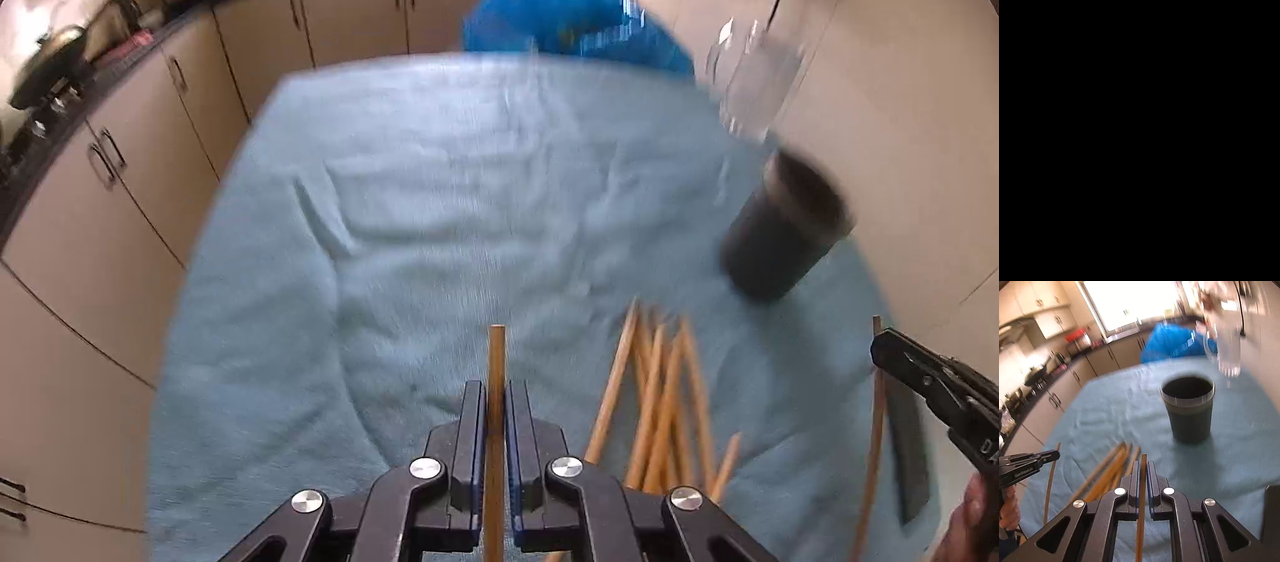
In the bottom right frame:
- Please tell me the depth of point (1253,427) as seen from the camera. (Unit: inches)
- Approximately 7.5 inches.
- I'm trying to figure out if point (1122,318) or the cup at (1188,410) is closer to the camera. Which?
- The cup at (1188,410) sits closer.
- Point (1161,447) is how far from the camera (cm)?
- The depth is 23.9 centimeters.
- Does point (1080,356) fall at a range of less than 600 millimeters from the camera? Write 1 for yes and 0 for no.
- 0
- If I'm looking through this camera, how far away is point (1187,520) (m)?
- Roughly 0.050 meters from the viewpoint.
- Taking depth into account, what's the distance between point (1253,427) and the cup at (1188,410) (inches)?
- approx 6.6 inches
